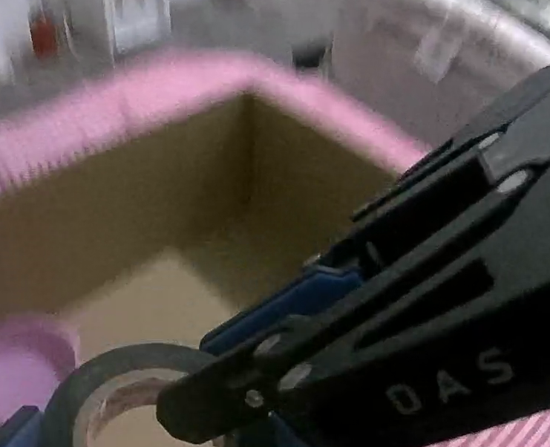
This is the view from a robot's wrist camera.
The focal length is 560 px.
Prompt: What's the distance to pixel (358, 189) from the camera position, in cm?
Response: 33.4

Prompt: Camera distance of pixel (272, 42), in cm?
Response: 176.1

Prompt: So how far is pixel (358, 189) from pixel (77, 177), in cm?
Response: 16.7

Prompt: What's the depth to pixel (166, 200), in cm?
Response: 36.9

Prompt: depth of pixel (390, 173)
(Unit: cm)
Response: 30.6

